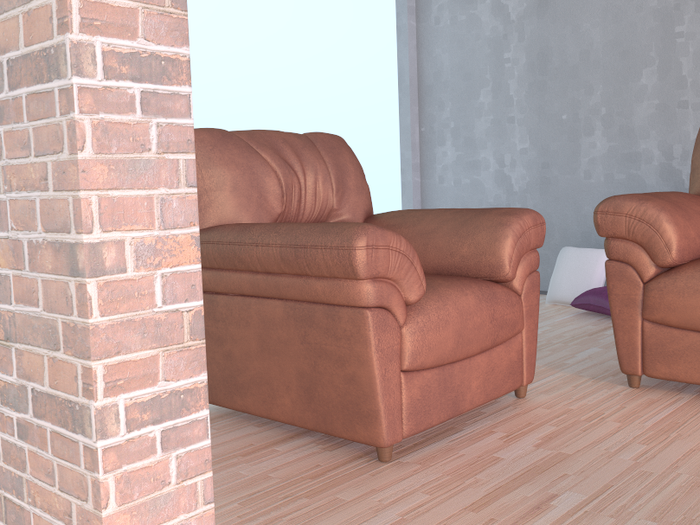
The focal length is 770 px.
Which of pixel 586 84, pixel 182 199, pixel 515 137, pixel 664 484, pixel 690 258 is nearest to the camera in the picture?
pixel 182 199

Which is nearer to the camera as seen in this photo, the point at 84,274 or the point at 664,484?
the point at 84,274

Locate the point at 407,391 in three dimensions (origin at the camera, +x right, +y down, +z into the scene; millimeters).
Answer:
(150, 337, 2007)

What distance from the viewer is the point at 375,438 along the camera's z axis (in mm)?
1969

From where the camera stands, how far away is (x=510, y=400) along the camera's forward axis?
8.22 ft

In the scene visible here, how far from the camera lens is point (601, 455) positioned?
6.50ft

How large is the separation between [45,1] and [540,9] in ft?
12.9

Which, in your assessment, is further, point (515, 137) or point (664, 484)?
point (515, 137)

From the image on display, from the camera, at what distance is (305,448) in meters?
2.13

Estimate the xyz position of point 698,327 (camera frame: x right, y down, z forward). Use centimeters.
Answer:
(109, 20, 237)

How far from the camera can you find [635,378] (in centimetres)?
257

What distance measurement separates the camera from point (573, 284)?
4.19 metres

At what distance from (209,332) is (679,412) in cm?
144

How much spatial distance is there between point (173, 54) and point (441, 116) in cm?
404

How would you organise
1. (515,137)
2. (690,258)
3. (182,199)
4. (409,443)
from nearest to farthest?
1. (182,199)
2. (409,443)
3. (690,258)
4. (515,137)

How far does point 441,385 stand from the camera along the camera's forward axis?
2122mm

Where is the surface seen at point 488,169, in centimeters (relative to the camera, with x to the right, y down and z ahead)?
(89, -60, 488)

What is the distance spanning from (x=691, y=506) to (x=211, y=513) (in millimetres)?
1048

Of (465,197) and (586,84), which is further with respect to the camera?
(465,197)

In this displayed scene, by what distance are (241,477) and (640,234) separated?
147cm

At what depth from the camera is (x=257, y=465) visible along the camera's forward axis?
202 cm

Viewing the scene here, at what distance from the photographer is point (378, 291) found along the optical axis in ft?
6.22

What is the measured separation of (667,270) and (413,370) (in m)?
1.01
